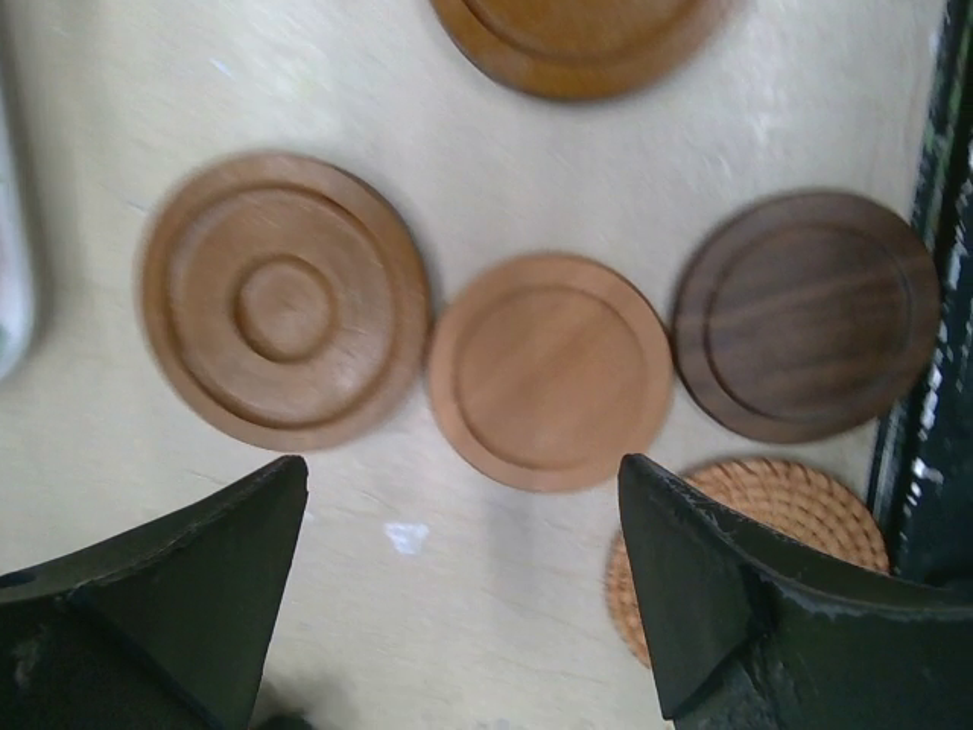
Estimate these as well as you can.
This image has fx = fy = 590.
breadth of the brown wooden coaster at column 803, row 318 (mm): 89
